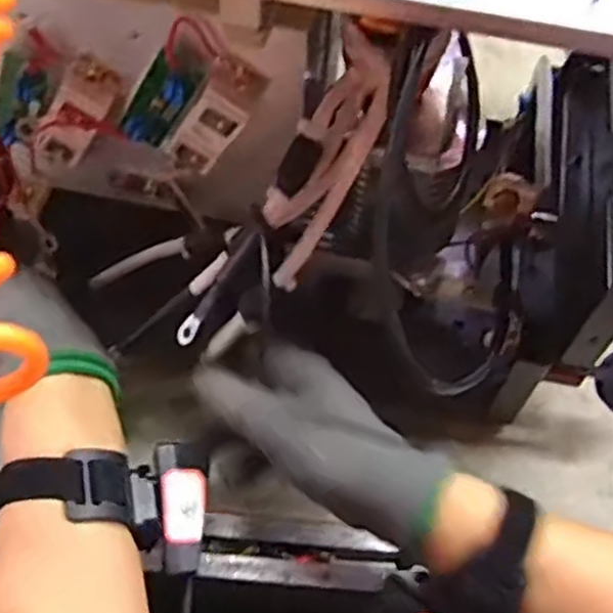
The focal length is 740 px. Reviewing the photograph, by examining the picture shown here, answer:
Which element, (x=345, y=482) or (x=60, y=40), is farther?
(x=60, y=40)

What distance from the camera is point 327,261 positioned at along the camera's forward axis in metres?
0.493

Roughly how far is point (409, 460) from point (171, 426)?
0.188 meters

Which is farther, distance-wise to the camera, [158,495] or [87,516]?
[158,495]

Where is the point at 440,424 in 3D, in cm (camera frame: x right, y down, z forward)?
(9.0, 7.9, 49.3)

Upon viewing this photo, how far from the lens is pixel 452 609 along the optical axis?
36.2 cm

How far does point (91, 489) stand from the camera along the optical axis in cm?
34.1

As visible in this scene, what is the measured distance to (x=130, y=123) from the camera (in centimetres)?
41.4

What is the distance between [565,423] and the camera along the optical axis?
49.4cm

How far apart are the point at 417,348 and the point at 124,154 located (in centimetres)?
23.6

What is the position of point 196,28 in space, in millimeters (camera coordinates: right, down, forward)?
(-53, -135, 371)

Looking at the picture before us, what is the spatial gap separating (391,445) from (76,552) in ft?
0.505

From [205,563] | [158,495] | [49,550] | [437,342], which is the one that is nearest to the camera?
[49,550]

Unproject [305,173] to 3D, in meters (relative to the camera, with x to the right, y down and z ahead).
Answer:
(-0.001, -0.065, 0.371)

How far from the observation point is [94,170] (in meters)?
0.469

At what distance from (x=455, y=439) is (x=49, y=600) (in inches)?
11.03

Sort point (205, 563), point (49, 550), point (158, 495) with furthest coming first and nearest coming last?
point (205, 563)
point (158, 495)
point (49, 550)

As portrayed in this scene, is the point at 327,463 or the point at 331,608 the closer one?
the point at 327,463

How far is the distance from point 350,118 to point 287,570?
0.865 ft

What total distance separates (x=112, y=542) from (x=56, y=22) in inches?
10.53

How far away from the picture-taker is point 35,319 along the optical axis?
1.268 ft

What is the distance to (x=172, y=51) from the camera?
376mm

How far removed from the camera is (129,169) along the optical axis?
46.3 cm
